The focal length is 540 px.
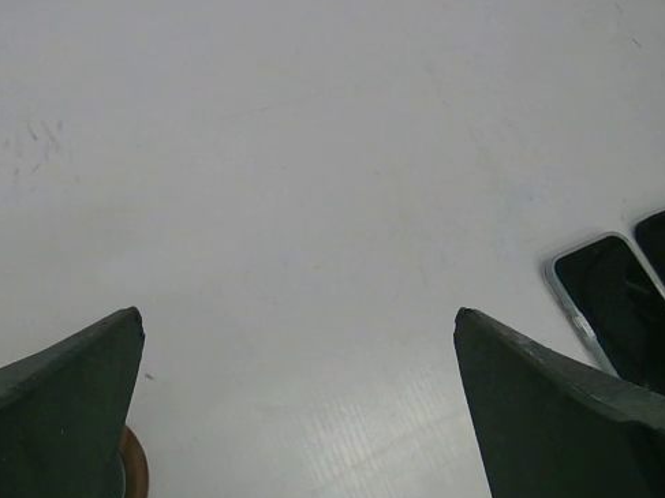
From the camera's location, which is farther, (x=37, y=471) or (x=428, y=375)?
(x=428, y=375)

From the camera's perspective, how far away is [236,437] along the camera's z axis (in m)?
0.329

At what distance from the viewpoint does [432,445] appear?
0.346m

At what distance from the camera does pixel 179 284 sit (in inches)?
14.23

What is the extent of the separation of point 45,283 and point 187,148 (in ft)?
0.463

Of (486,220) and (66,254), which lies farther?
(486,220)

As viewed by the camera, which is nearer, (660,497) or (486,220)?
(660,497)

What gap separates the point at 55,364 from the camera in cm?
9.8

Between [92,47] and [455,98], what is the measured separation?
12.02 inches

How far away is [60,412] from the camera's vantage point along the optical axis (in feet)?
0.315

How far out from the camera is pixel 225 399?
0.337m

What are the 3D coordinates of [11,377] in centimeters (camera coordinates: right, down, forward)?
(-5.7, 2.3, 9.1)

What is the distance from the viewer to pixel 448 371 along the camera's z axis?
14.48 inches

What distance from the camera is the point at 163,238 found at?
0.373 meters

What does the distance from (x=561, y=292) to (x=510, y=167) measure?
0.111 metres

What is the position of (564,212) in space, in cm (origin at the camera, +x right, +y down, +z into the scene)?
(18.4, -2.9, 43.5)

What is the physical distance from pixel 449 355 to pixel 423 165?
0.152 m

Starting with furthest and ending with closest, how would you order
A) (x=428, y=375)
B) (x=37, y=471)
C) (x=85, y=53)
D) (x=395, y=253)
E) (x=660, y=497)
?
(x=85, y=53) > (x=395, y=253) > (x=428, y=375) > (x=37, y=471) > (x=660, y=497)

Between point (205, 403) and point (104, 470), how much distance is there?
0.224 m

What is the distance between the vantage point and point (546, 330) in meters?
0.392

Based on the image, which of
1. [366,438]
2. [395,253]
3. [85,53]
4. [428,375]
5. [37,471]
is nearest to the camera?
[37,471]

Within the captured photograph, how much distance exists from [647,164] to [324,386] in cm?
34.0

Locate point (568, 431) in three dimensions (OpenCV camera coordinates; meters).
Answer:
(0.038, 0.029, 0.087)
